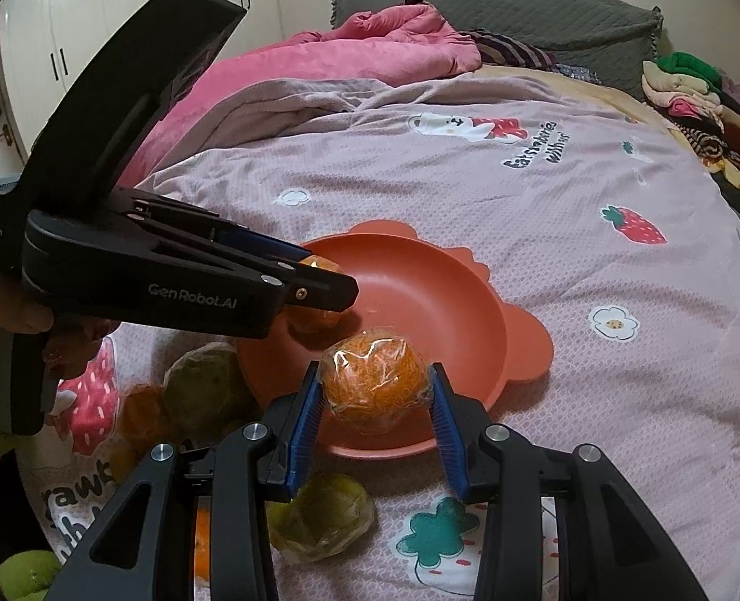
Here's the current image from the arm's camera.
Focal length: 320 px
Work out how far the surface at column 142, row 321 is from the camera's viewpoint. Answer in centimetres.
The surface at column 142, row 321 is at a depth of 7.0 cm.
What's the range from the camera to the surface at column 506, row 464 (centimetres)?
The range from the camera to the surface at column 506, row 464 is 6.1 cm.
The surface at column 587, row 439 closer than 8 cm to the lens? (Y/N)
N
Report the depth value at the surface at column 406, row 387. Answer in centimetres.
Seen from the camera, the surface at column 406, row 387 lies at a depth of 10.0 cm.
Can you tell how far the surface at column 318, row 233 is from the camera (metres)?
From where the picture was taken, the surface at column 318, row 233 is about 0.242 m away.
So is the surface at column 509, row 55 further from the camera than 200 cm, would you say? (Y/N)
N
